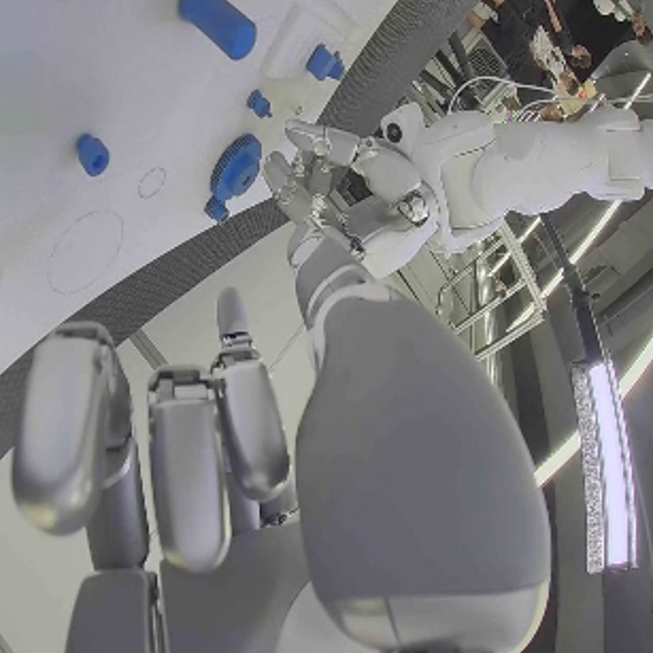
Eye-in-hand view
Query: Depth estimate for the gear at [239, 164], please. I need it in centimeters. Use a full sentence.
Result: The depth of the gear at [239, 164] is 24.5cm.
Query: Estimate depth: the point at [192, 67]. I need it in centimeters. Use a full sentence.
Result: In camera coordinates, the point at [192, 67] has a depth of 13.4cm.
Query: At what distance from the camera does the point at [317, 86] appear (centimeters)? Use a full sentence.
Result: By my estimate, the point at [317, 86] is 27.7cm from the camera.
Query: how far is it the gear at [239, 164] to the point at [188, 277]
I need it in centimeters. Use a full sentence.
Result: The vector from the gear at [239, 164] to the point at [188, 277] has a length of 17.7cm.
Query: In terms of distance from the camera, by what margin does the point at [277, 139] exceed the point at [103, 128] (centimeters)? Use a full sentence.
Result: The point at [277, 139] is more remote from the camera than the point at [103, 128] by 19.4cm.
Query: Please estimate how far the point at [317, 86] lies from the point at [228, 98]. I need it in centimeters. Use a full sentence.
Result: The direct distance between the point at [317, 86] and the point at [228, 98] works out to 13.5cm.
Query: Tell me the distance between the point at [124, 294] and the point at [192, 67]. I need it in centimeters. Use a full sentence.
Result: The actual distance between the point at [124, 294] and the point at [192, 67] is close to 19.1cm.
